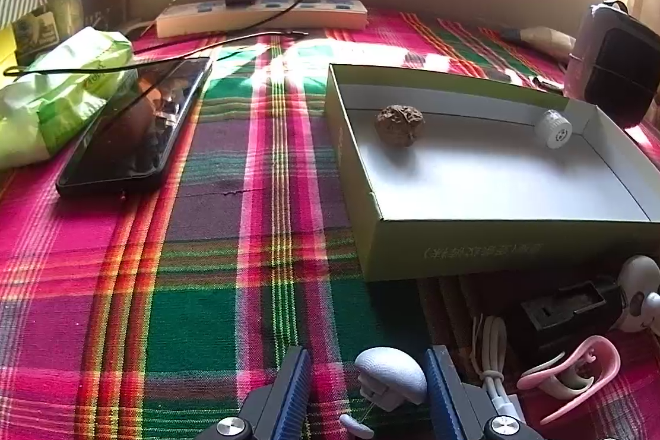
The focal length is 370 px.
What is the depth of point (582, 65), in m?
0.291
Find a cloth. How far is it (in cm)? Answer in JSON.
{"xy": [104, 321], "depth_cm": 12.2}
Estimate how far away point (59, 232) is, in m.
0.143
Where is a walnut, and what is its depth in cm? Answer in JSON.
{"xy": [397, 123], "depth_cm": 19.8}
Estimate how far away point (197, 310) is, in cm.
13.4
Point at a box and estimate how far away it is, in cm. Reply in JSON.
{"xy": [476, 195], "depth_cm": 19.9}
